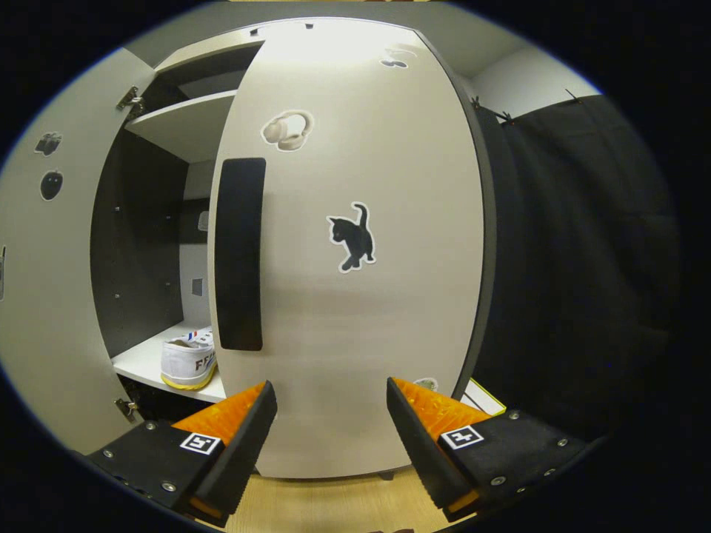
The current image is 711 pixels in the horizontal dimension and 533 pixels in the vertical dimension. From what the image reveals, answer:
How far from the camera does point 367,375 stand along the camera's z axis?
0.207m

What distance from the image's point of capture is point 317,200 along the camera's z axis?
0.185 m

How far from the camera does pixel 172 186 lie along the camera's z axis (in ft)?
1.234

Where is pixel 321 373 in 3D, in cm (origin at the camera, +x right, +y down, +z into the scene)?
(-2.9, 11.3, 19.7)

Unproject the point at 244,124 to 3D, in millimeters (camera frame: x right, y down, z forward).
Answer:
(-99, -154, 166)

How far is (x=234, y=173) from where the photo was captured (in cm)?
13.3

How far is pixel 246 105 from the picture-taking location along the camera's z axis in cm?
16.4

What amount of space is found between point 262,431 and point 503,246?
935 millimetres

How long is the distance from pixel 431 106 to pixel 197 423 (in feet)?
1.201

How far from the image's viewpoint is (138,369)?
0.205 meters

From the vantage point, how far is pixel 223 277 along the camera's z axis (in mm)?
136

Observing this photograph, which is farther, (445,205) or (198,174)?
(198,174)

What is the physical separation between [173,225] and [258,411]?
50.8 centimetres

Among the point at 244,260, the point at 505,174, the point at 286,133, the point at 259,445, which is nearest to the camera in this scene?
the point at 259,445

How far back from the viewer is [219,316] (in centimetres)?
13.7

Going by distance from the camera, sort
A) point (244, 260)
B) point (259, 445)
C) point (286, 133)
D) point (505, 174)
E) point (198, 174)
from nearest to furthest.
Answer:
point (259, 445)
point (244, 260)
point (286, 133)
point (198, 174)
point (505, 174)

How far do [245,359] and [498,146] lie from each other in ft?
3.940

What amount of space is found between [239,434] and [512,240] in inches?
38.86

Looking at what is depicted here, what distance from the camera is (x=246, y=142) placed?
0.168 m

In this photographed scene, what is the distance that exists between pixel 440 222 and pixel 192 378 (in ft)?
1.127

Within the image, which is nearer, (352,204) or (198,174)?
(352,204)

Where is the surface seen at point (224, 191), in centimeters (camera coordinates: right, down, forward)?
(-8.6, -5.8, 13.2)

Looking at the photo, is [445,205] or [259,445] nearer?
[259,445]
